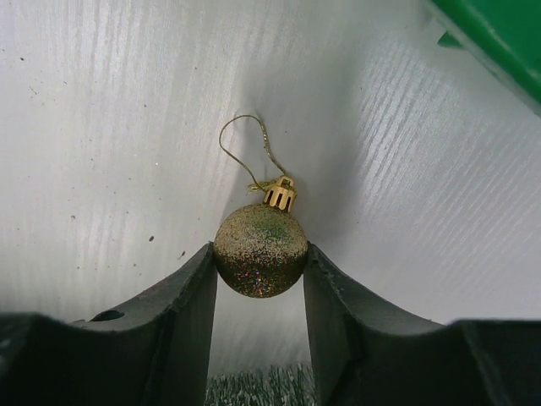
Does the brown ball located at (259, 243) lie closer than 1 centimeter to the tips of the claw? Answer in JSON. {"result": false}
